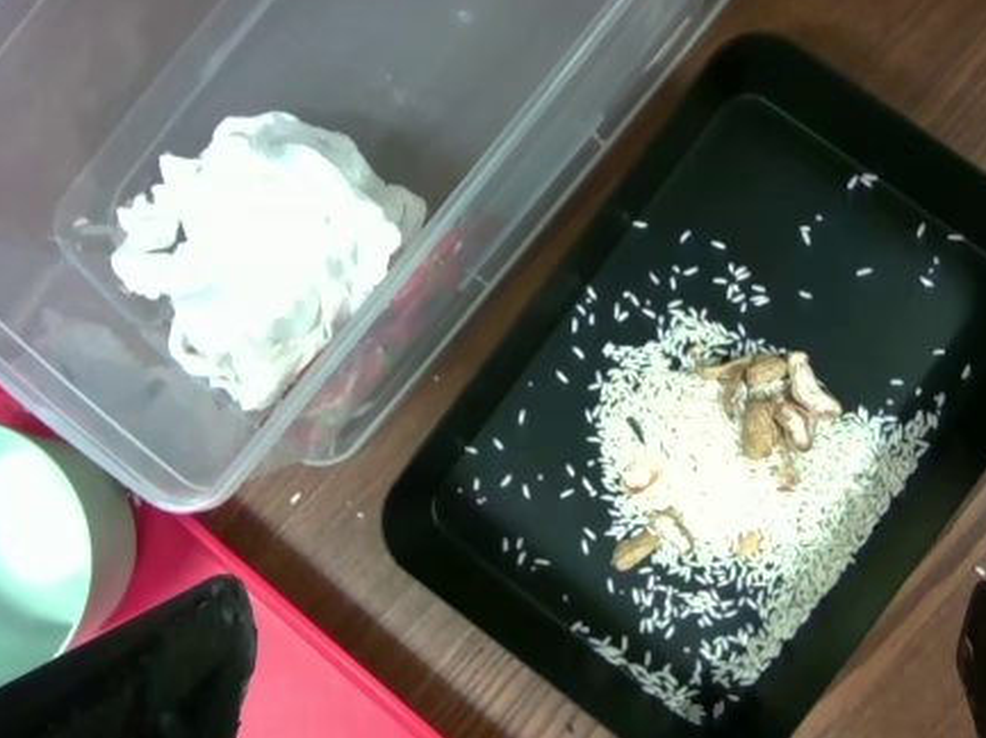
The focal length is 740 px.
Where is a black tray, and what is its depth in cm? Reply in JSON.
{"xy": [777, 130], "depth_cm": 33.7}
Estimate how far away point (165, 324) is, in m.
0.34
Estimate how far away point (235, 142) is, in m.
0.32
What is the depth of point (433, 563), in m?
0.32
